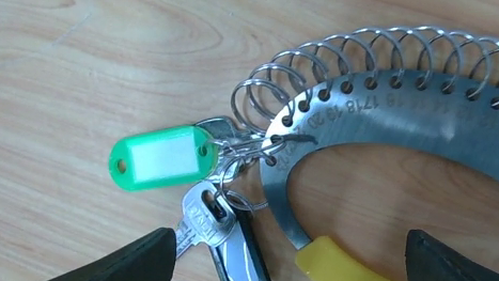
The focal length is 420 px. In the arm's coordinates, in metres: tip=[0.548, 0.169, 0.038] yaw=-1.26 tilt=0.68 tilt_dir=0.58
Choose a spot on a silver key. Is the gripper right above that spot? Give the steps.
Silver key: pixel (208, 219)
Going straight down, the gripper lands at: (296, 230)
Offset right in the picture ~ -0.036 m
Offset up in the picture ~ 0.002 m
Picture right, in the arm's axes = (cos(yaw), sin(yaw)) = (cos(-1.26), sin(-1.26)) = (0.306, -0.952)
Picture up, in the arm's axes = (-sin(yaw), cos(yaw)) = (0.952, 0.306)
Move = offset right * picture right + offset up * picture up = -0.036 * (0.306, -0.952) + 0.002 * (0.952, 0.306) = (-0.009, 0.035) m
Goal = tip + move = (0.548, 0.169) + (-0.009, 0.035) = (0.539, 0.204) m
Distance to move = sqrt((-0.009)**2 + 0.035**2) = 0.036 m
Lined up (within 0.02 m)? 0.036 >= 0.02, so no
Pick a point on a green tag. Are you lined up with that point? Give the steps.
Green tag: pixel (171, 156)
Going straight down, the gripper lands at: (296, 230)
Offset right in the picture ~ -0.049 m
Offset up in the picture ~ 0.027 m
Picture right, in the arm's axes = (cos(yaw), sin(yaw)) = (cos(-1.26), sin(-1.26)) = (0.306, -0.952)
Picture up, in the arm's axes = (-sin(yaw), cos(yaw)) = (0.952, 0.306)
Move = offset right * picture right + offset up * picture up = -0.049 * (0.306, -0.952) + 0.027 * (0.952, 0.306) = (0.011, 0.055) m
Goal = tip + move = (0.548, 0.169) + (0.011, 0.055) = (0.559, 0.224) m
Distance to move = sqrt(0.011**2 + 0.055**2) = 0.056 m
Lined up (within 0.02 m)? 0.056 >= 0.02, so no
